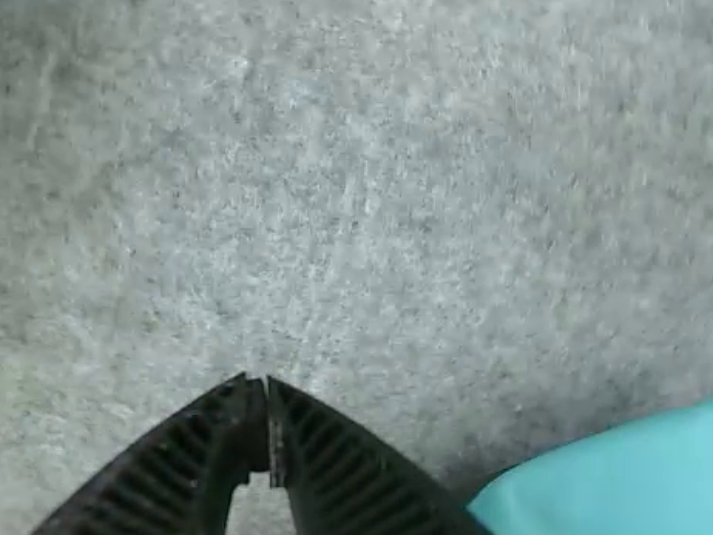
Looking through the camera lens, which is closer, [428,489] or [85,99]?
[428,489]

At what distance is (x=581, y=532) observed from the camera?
0.218 meters

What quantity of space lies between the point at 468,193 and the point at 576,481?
3.87 inches

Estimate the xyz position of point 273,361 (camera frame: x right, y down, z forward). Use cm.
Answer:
(-2.9, 3.3, 24.3)

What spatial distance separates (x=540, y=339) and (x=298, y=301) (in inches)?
3.43

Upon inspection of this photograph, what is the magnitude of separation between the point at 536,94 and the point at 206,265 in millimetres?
120

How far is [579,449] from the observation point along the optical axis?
0.225 meters

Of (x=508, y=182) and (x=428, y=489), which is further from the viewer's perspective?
(x=508, y=182)

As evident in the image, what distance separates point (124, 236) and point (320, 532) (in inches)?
6.23

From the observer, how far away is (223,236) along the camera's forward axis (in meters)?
0.230

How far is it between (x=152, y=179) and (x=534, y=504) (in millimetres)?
159

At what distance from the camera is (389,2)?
0.718 feet

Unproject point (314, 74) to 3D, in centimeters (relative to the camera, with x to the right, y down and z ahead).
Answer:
(-1.3, -6.0, 22.1)

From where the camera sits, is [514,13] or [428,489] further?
[514,13]

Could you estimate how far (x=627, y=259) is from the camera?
246 mm

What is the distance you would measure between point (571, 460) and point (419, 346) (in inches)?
2.42

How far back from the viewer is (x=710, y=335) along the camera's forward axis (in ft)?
0.842

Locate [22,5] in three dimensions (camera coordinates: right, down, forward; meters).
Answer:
(-0.100, -0.078, 0.209)

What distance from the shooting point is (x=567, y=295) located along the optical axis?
0.813 feet

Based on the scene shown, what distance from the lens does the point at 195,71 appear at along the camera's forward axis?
21.7cm

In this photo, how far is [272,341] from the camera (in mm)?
241
